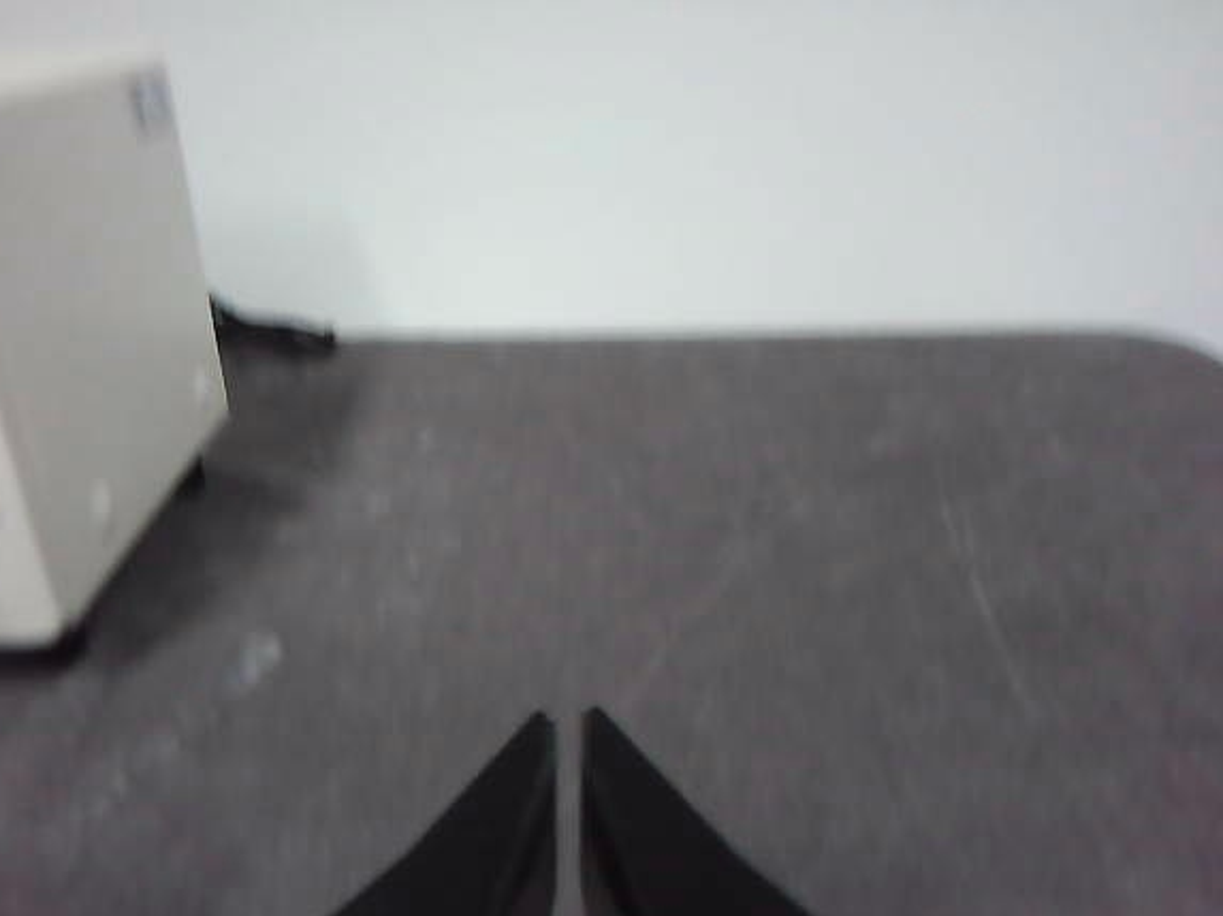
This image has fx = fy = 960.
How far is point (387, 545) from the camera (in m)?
0.44
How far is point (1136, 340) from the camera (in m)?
0.73
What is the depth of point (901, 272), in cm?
70.2
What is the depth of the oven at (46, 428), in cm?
31.4
